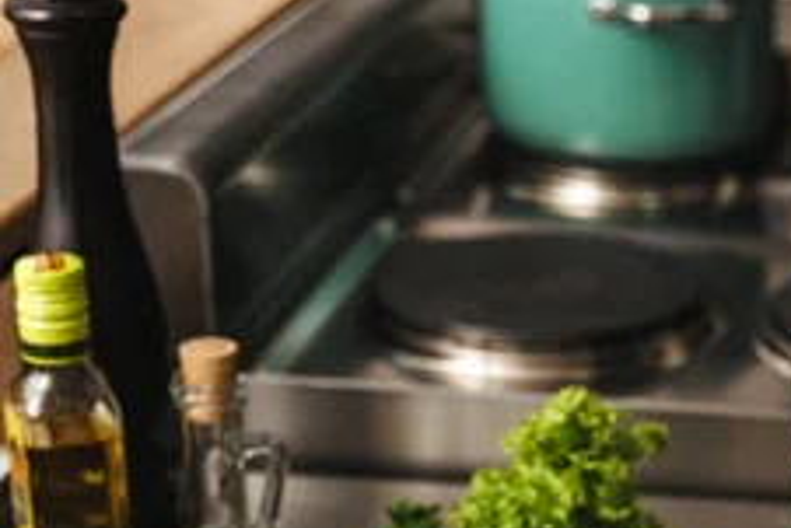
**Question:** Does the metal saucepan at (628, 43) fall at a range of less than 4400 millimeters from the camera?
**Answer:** Yes.

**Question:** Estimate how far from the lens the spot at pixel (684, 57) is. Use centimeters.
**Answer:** 204.3 centimeters.

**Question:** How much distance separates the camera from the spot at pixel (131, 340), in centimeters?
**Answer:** 154.4 centimeters.

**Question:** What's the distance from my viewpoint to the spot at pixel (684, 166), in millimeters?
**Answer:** 2119 millimeters.

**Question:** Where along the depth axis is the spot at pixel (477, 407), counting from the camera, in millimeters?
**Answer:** 1760 millimeters.

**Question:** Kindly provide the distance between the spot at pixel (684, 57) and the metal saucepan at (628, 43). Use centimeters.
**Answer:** 3.5 centimeters.

